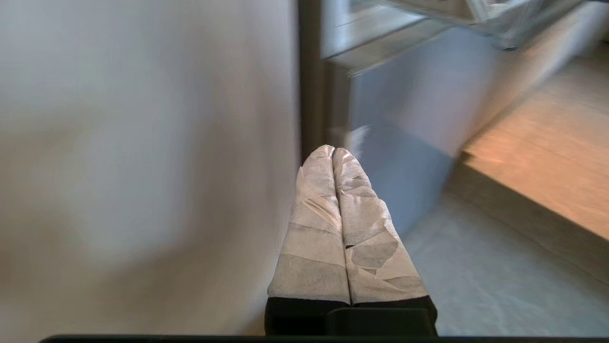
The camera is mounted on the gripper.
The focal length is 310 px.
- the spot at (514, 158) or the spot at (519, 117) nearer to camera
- The spot at (514, 158) is in front.
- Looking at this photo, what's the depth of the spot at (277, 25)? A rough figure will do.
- About 0.4 m.
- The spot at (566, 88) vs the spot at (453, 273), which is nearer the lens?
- Should be the spot at (453, 273).
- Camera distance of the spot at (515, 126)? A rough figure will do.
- Around 1.6 m.
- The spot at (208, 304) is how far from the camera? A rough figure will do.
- That's 0.6 m.
